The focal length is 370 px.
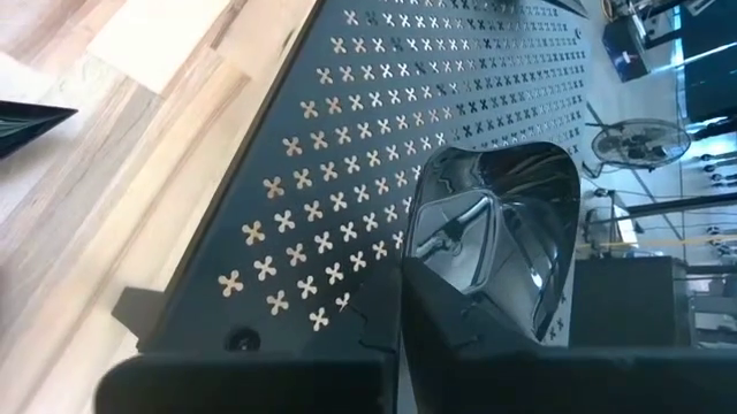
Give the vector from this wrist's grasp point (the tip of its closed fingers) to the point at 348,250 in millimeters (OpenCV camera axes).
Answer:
(-16, -5, 20)

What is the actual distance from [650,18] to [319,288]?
15.126 ft

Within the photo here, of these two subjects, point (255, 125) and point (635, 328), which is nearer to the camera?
point (255, 125)

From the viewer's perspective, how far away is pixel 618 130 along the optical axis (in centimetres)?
258.0

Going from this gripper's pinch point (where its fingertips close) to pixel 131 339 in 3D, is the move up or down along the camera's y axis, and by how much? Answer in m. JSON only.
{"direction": "down", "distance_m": 0.051}

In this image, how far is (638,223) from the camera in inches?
115.04

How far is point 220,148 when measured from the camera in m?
0.242

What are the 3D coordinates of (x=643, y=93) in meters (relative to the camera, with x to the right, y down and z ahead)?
(2.711, -1.134, 3.614)

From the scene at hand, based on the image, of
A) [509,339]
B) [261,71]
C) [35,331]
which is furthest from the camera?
[261,71]

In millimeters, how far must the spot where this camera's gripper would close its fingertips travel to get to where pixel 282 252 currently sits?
36

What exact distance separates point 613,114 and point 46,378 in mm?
3879

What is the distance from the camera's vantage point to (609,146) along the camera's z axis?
270.0 centimetres

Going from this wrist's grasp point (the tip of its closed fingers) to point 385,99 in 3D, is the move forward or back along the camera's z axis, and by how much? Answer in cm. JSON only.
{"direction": "forward", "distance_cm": 4.3}

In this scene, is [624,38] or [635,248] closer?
[635,248]

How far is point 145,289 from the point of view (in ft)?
0.672

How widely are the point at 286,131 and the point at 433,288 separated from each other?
69 mm

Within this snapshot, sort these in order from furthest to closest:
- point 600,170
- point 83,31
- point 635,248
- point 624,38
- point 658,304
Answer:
point 624,38, point 600,170, point 635,248, point 658,304, point 83,31

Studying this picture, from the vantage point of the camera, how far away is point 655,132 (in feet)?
7.922

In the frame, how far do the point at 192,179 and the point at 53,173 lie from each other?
66mm

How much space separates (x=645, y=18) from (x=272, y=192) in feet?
15.055

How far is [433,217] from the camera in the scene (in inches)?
5.72

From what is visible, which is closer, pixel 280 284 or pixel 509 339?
pixel 509 339

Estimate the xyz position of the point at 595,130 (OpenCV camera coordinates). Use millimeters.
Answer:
(1749, -602, 2814)

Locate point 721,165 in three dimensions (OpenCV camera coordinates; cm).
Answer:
(320.6, -40.4, 333.9)

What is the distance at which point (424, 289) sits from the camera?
3.25 inches

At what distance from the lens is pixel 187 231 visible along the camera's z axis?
22.2cm
